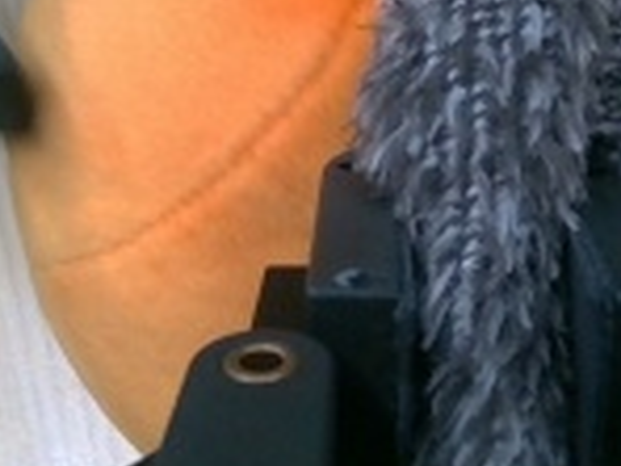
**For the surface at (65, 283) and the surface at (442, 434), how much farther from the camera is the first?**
~5.4cm

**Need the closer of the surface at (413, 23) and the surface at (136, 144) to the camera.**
the surface at (413, 23)

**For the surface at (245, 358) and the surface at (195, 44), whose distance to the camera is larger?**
the surface at (195, 44)

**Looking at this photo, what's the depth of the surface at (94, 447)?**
~20.9cm

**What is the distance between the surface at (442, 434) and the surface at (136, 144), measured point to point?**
~7.3cm

